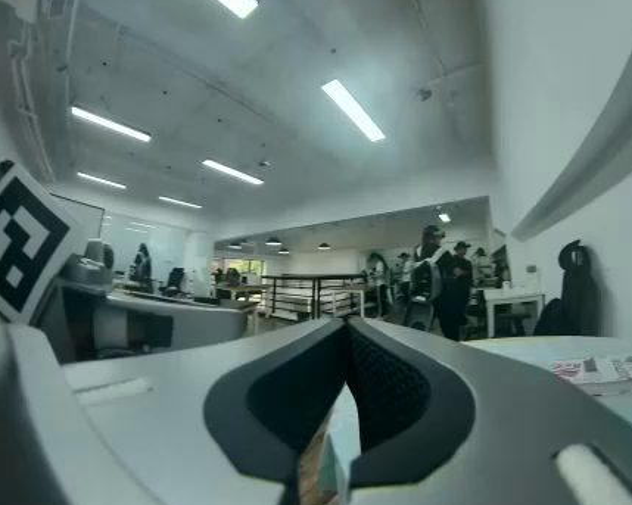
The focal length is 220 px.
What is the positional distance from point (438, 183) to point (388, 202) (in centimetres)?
96.7

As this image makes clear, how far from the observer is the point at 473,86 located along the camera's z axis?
1714 millimetres

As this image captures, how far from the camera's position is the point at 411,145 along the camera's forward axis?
11.022ft

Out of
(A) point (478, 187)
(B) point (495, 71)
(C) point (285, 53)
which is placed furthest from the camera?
(A) point (478, 187)

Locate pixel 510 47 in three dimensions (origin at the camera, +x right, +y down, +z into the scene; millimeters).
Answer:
(1136, -1181, 653)

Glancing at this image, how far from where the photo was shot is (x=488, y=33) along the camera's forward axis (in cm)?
85.2

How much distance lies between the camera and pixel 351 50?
1739 millimetres

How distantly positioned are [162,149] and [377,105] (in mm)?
4702

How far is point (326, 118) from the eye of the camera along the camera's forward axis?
9.922 feet

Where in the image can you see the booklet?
(594, 368)

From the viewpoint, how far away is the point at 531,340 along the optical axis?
676 mm

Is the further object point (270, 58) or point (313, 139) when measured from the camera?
point (313, 139)

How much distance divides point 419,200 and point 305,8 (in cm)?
320.0

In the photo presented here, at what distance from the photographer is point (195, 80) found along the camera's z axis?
2.379 meters

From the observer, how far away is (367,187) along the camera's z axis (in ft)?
13.466

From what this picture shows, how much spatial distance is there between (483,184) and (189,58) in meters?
4.555

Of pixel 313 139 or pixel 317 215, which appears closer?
pixel 313 139

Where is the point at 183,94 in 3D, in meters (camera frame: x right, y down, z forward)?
(-2.146, -2.301, 2.681)
